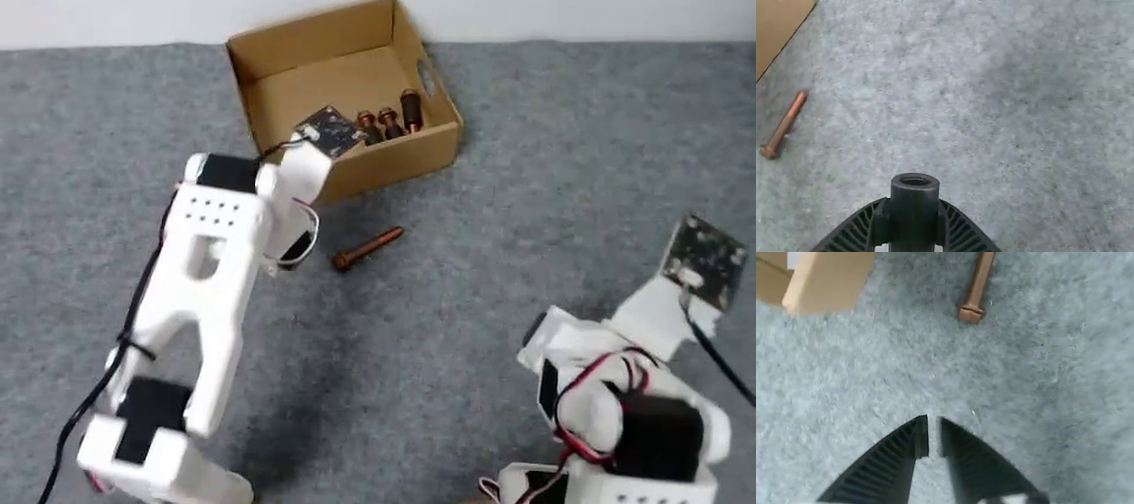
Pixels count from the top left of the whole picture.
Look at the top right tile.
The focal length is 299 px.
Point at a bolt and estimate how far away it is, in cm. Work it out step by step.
Pixel: (782, 126)
Endpoints: (766, 158), (800, 90)
Size in pixels = √((800 - 766)² + (158 - 90)²) = 76 px
Real size ≈ 7.5 cm
Depth = focal length · real size / size in pixels = 299 · 7.5 / 76 = 29.5 cm
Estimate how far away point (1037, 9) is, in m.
0.258
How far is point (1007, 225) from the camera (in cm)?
25.3
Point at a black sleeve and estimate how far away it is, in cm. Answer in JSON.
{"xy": [913, 225], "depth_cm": 11.9}
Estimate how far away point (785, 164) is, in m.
0.308
